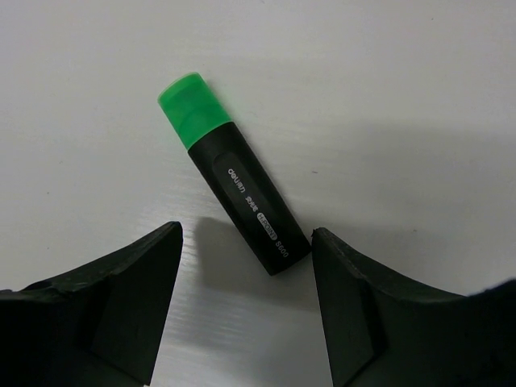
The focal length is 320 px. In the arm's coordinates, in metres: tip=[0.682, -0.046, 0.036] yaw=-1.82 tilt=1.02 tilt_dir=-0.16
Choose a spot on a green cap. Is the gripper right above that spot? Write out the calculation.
Green cap: at (192, 109)
Spot straight below the gripper: (245, 231)
Offset right in the image ≈ -0.025 m
Offset up in the image ≈ 0.059 m
Image right, in the arm's axes = (cos(yaw), sin(yaw)) = (cos(-1.82), sin(-1.82)) = (-0.247, -0.969)
Image up, in the arm's axes = (-sin(yaw), cos(yaw)) = (0.969, -0.247)
Move = offset right × image right + offset up × image up = -0.025 × (-0.247, -0.969) + 0.059 × (0.969, -0.247) = (0.063, 0.010) m
Goal = tip + move = (0.682, -0.046) + (0.063, 0.010) = (0.745, -0.036) m
Distance to move = √(0.063² + 0.010²) = 0.064 m
Lined up (within 0.02 m)? 0.064 ≥ 0.02, so no
